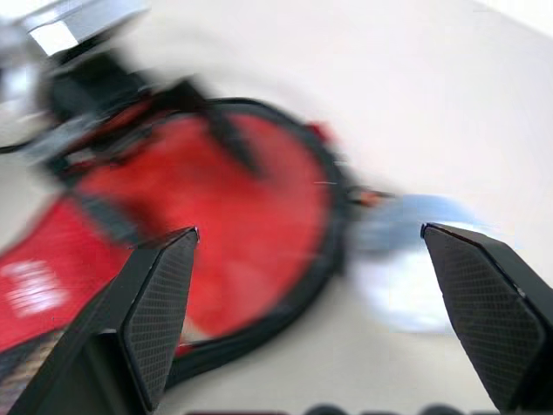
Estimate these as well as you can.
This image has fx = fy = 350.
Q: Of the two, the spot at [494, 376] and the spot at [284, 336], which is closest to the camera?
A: The spot at [494, 376]
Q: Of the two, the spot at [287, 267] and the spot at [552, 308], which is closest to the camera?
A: The spot at [552, 308]
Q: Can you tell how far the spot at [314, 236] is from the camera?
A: About 0.230 m
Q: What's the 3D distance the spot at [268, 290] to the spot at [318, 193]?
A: About 0.077 m
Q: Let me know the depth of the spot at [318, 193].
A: About 0.244 m
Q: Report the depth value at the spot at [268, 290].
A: About 0.212 m
